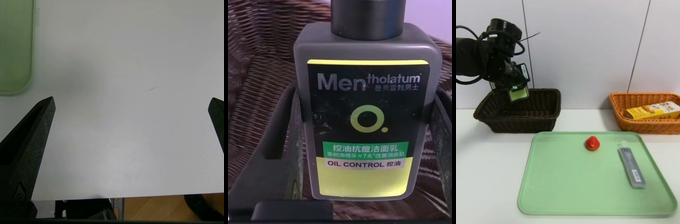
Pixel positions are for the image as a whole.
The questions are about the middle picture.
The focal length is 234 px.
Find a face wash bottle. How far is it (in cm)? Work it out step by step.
Location: (368, 109)
Opposite edges: (298, 82), (437, 82)
Size in pixels = 437 - 298 = 139 px
Actual size ~ 6.6 cm
Distance from the camera = focal length * actual size / size in pixels = 234 * 6.6 / 139 = 11.1 cm
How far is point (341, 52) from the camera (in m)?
0.104
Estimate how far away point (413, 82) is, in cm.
10.9
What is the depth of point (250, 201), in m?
0.068
